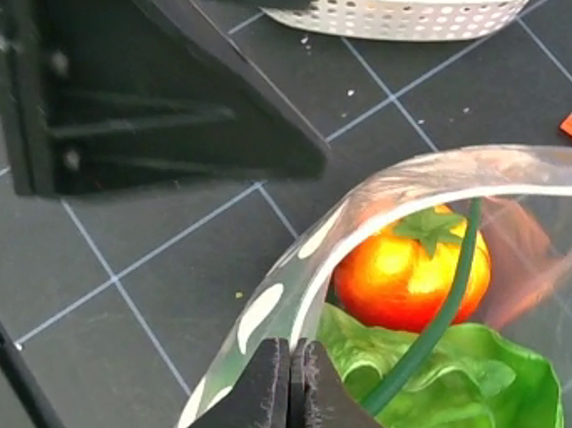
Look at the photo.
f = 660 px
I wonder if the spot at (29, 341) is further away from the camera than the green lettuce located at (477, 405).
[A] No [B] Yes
[B] Yes
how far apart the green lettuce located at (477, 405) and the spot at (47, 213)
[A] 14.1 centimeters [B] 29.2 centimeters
[B] 29.2 centimeters
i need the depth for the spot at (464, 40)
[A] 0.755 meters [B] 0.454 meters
[B] 0.454 meters
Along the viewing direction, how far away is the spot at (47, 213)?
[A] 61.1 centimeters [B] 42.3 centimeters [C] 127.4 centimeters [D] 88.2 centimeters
[B] 42.3 centimeters
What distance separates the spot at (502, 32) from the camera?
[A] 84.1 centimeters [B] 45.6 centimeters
[B] 45.6 centimeters
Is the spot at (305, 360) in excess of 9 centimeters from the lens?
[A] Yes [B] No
[A] Yes
